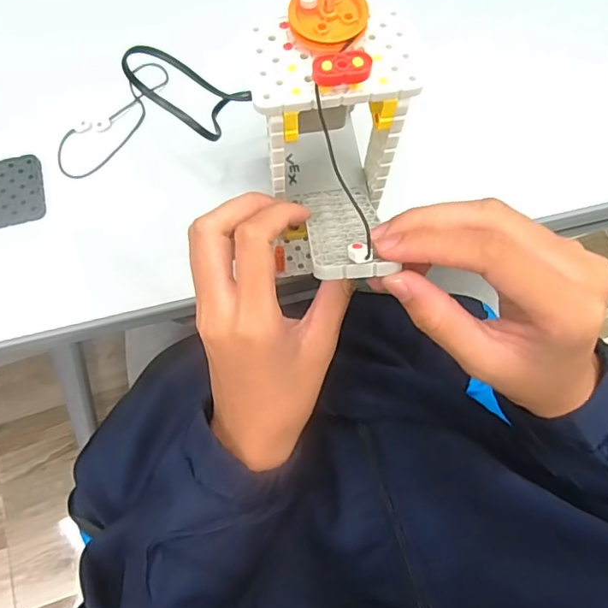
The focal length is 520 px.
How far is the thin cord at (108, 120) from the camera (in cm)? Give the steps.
Endpoints: (60, 171), (169, 75)
Physical span ≈ 10.7 cm
Apparent span = √((169 − 60)² + (171 − 75)²) = 145 px
Distance = focal length × physical span ÷ apparent span = 520 × 10.7 ÷ 145 = 38.4 cm
